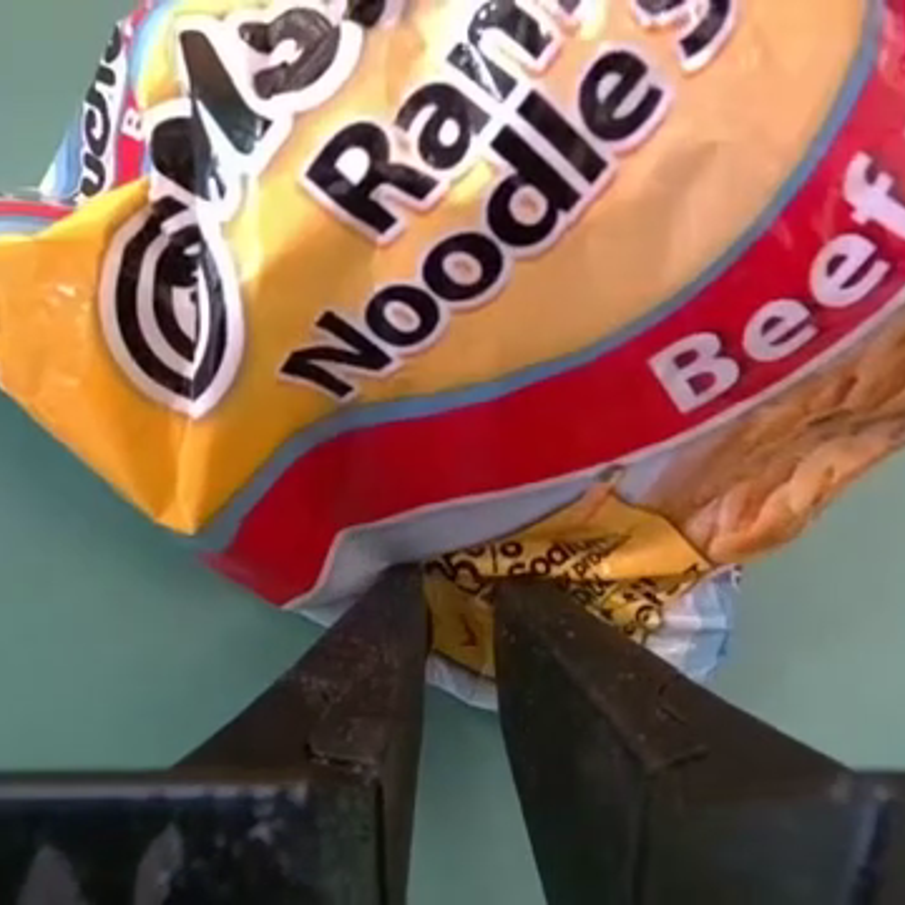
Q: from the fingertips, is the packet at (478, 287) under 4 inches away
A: Yes.
